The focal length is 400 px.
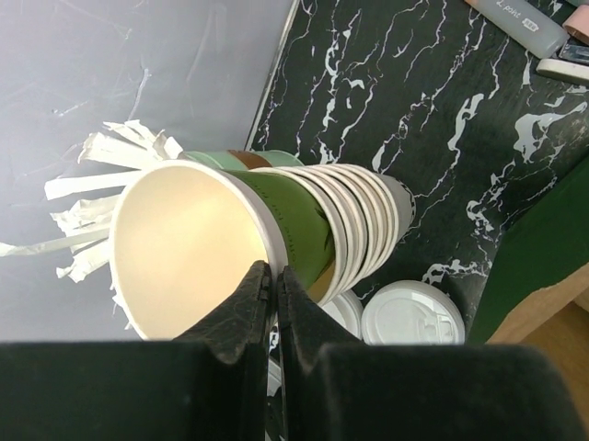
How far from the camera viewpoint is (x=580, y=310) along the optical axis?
0.987ft

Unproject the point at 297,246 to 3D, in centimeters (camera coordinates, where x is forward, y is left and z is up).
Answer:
(15.9, -0.1, -1.0)

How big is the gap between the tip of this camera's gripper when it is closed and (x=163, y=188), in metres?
0.060

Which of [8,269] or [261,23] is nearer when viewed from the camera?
[8,269]

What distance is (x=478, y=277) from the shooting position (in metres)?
0.370

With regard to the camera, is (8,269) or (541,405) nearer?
(541,405)

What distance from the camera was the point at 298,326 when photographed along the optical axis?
8.6 cm

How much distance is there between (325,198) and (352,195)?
0.115 ft

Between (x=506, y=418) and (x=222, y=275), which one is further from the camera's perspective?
(x=222, y=275)

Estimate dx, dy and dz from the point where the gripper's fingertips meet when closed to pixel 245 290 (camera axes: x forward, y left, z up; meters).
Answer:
(-0.038, 0.006, 0.000)

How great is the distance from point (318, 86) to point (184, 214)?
11.18 inches

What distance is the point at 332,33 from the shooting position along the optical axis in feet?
1.328

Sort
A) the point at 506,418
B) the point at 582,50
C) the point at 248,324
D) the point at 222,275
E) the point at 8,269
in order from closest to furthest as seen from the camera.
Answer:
the point at 506,418, the point at 248,324, the point at 222,275, the point at 582,50, the point at 8,269

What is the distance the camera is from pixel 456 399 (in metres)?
0.031

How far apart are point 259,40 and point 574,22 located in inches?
11.58

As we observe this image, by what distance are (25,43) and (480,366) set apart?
0.333m

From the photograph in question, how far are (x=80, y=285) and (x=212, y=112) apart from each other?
238mm

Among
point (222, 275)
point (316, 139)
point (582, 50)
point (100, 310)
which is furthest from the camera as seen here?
point (100, 310)

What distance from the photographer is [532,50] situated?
0.317 m

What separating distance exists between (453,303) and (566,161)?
150 millimetres

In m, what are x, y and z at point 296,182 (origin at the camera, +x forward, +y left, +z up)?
(0.192, -0.001, 0.018)

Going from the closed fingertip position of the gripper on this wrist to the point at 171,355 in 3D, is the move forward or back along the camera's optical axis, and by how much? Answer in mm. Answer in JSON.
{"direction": "back", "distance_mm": 117}

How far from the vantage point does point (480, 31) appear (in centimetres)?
34.0

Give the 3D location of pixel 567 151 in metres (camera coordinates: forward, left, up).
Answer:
(0.323, -0.218, 0.055)

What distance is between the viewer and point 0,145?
0.283 meters

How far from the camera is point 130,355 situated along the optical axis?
1.26 inches

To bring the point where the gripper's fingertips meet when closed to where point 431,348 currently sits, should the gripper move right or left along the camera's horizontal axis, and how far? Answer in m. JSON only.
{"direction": "right", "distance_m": 0.019}
